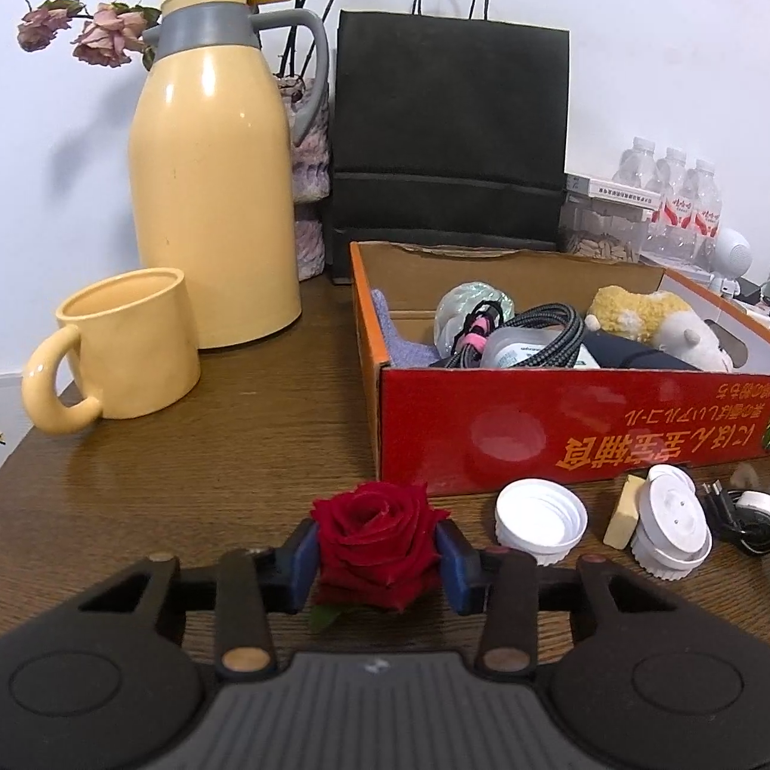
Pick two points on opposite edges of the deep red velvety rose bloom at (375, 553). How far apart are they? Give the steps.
True size ≈ 4.2 cm
Edge pixels: (371, 605), (382, 482)
Size in the image = √((382 - 371)² + (605 - 482)²) = 123 px
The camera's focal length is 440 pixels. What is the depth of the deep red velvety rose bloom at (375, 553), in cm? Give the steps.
Distance = focal length · true size / size in the image = 440 · 4.2 / 123 = 15.0 cm
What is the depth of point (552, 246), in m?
0.45
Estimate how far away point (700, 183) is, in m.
0.46
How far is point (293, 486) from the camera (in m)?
0.22
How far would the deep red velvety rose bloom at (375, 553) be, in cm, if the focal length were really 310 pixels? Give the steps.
Distance = focal length · true size / size in the image = 310 · 4.2 / 123 = 10.6 cm
